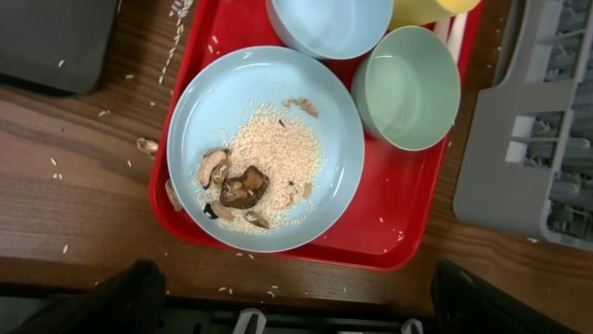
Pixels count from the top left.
(1) How far from the camera would you say the surface at <374, 243> is? Roughly is fine.
Solution: 348mm.
(2) how far away is the surface at <356, 62> from the camera in this shot
Roughly is fine.
Solution: 317mm.
(3) Between the surface at <90, 106> and the surface at <356, 62>, what's the distance? Roughly is fine.
Solution: 248mm.
(4) Compared with the surface at <427, 180>, is the surface at <172, 104> farther from the camera?
Solution: No.
(5) Checking: how far is the surface at <56, 236> from my camera right now? Roughly is fine.
Solution: 239mm.
(6) Give an estimate of the distance between the surface at <84, 61> and the surface at <427, 180>. Roughly is fine.
Solution: 359mm.
(7) Estimate depth: the surface at <84, 61>. Roughly is fine.
Solution: 233mm.
